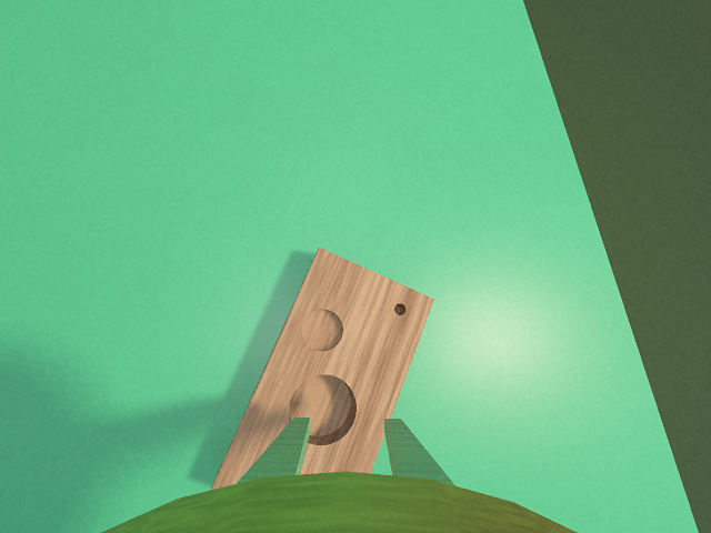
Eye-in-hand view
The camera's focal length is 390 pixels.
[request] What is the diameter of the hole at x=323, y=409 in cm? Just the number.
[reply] 3
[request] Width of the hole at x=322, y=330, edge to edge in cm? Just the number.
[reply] 2
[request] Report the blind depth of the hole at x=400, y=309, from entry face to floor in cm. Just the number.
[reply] 1
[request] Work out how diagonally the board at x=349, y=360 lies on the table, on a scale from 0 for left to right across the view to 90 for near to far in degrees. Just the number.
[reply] 67
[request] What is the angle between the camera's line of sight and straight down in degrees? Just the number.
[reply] 14
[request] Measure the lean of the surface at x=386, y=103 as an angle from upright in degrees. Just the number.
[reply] 90
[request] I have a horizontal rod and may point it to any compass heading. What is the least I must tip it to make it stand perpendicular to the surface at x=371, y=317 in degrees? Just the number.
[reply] 90
